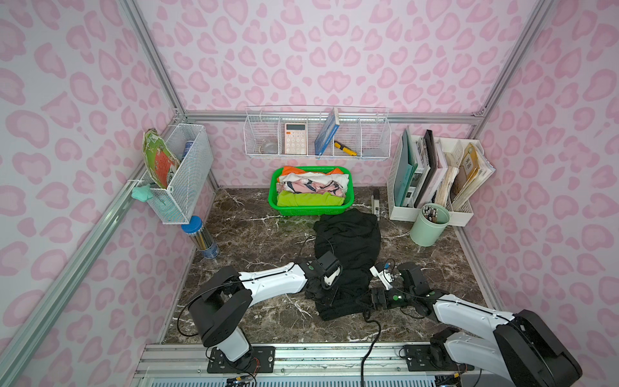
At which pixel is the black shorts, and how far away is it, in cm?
(358, 232), 103.9 cm
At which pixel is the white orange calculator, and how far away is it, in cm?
(295, 133), 96.4 cm
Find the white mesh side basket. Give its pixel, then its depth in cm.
(174, 204), 74.5 cm
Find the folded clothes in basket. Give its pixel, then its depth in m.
(296, 186), 1.065 m
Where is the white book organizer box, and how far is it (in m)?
(430, 179), 0.904 m
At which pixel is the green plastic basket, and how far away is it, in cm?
(273, 173), 118.2 cm
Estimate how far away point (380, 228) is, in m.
1.067
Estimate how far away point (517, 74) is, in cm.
82.4
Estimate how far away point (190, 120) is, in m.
0.968
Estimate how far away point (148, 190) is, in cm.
65.3
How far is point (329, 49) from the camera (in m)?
0.815
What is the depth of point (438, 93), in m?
0.918
